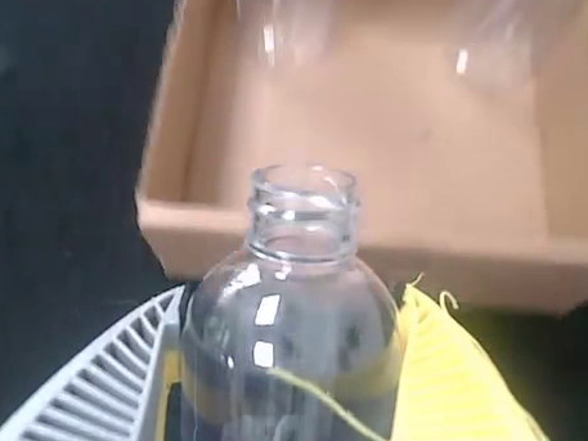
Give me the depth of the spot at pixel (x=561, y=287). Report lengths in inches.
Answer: 8.2
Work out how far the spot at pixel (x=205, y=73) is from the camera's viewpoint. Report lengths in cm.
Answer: 28.1
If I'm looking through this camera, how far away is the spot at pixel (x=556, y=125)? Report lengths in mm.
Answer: 257
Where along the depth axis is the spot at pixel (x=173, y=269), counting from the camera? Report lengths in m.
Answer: 0.232
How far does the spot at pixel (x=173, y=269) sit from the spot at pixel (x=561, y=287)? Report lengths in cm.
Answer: 14.3
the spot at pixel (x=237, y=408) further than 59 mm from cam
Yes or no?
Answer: yes
